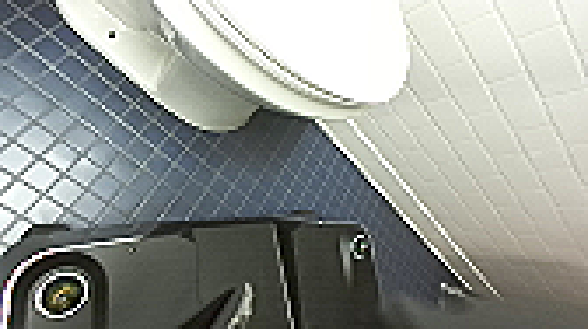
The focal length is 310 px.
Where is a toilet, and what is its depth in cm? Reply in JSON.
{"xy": [225, 57], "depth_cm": 41.7}
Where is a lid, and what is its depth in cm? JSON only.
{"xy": [327, 43], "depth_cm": 47.4}
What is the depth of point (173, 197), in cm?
76.2
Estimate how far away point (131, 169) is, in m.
0.72
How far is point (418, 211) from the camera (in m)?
1.25
